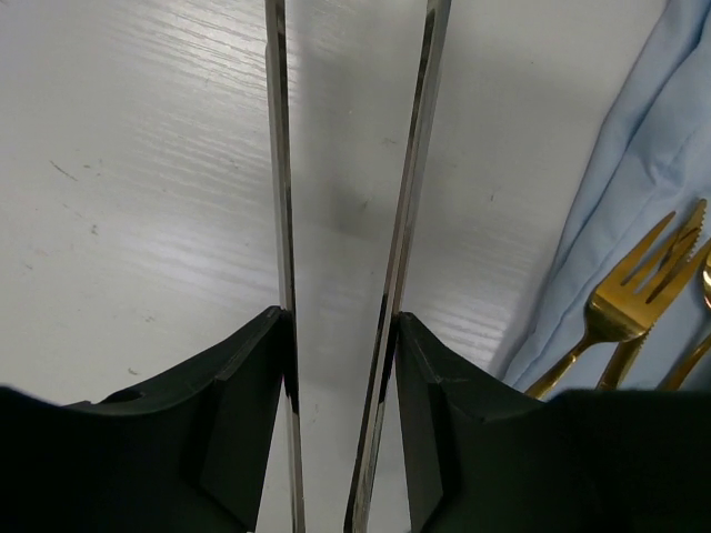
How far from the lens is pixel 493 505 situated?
54 millimetres

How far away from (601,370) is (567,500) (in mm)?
186

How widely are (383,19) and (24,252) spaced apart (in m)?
0.17

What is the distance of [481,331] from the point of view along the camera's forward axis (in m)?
0.19

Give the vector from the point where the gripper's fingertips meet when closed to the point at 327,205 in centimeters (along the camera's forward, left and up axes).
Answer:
(2.2, 0.5, 4.2)

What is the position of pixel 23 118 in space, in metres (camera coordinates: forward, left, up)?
(0.157, 0.121, 0.055)

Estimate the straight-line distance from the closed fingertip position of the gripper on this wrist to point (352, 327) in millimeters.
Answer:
43

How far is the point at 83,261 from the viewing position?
0.18 metres

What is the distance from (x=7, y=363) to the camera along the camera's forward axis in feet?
0.65

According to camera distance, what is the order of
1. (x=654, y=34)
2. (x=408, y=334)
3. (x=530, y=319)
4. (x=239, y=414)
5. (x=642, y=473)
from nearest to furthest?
(x=642, y=473)
(x=239, y=414)
(x=408, y=334)
(x=654, y=34)
(x=530, y=319)

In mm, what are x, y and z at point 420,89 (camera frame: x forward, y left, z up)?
(156, -23, 65)

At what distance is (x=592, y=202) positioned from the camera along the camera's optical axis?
6.57 inches

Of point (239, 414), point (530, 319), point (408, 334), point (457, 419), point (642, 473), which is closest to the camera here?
point (642, 473)

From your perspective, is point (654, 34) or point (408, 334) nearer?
point (408, 334)

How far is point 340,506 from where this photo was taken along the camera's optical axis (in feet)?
0.77

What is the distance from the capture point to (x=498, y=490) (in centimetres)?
5.2

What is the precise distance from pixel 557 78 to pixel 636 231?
0.219 ft

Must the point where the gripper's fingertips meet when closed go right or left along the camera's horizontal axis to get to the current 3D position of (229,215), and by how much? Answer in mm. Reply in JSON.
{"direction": "left", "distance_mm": 44}

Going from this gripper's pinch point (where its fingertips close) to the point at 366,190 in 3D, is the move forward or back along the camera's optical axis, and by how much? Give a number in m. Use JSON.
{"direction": "forward", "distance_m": 0.020}

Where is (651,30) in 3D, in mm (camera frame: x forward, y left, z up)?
(150, -103, 83)

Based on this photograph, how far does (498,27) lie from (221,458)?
15.6 centimetres

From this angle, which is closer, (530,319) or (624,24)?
(624,24)

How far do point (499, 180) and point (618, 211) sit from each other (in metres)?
0.04

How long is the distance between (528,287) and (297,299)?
0.10 metres

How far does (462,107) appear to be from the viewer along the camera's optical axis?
0.16m

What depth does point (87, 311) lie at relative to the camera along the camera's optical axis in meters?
0.19

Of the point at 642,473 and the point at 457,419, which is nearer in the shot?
the point at 642,473
